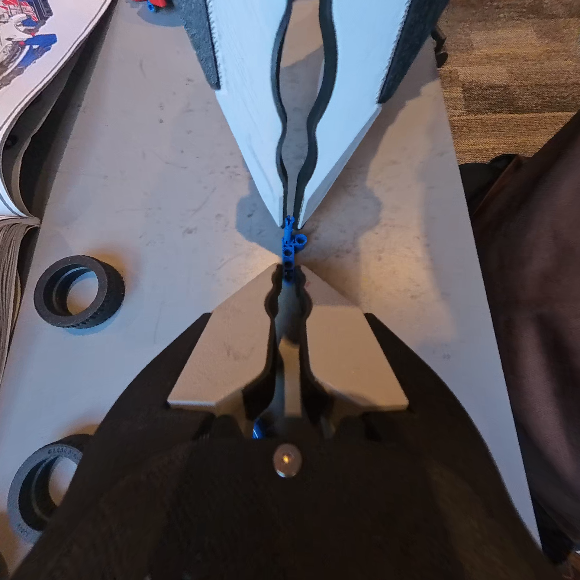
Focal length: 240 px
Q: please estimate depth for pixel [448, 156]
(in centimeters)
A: ~17.1 cm.
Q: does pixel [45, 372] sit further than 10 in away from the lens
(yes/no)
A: No.
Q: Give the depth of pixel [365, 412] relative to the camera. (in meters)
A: ~0.063 m.
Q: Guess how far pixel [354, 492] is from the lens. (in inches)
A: ~1.8 in.
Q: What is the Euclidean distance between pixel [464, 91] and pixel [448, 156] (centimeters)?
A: ~127.9 cm.
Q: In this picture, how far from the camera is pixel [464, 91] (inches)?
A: ~40.0 in.
